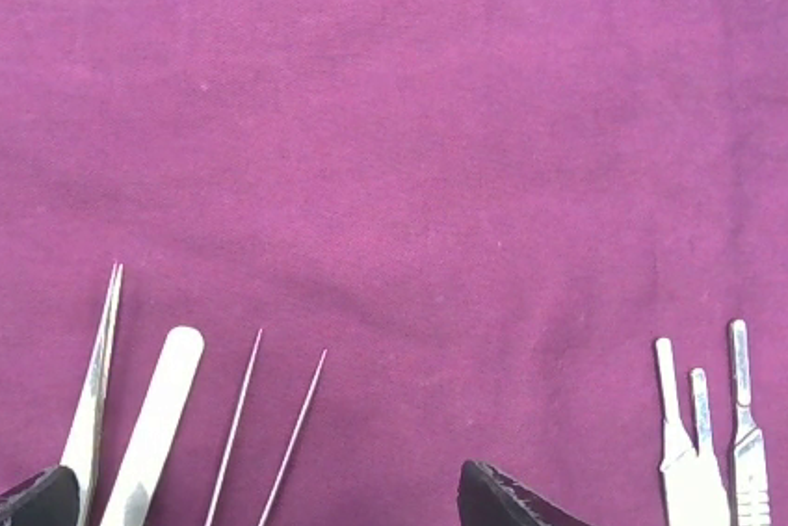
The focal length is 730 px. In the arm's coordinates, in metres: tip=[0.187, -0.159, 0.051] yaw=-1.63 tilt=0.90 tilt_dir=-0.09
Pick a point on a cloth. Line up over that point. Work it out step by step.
Cloth: pixel (469, 149)
Spot straight below the gripper: (270, 463)
Gap right in the picture ~ 0.052 m
Gap up in the picture ~ 0.081 m
Picture right, in the arm's axes = (cos(yaw), sin(yaw)) = (cos(-1.63), sin(-1.63)) = (-0.059, -0.998)
Picture up, in the arm's axes = (-sin(yaw), cos(yaw)) = (0.998, -0.059)
Move = gap right * picture right + gap up * picture up = 0.052 * (-0.059, -0.998) + 0.081 * (0.998, -0.059) = (0.078, -0.057) m
New position = tip + move = (0.187, -0.159) + (0.078, -0.057) = (0.265, -0.216) m
Length of the move = sqrt(0.078**2 + (-0.057)**2) = 0.097 m
Lined up to begin with (within 0.02 m)? 0.097 >= 0.02, so no
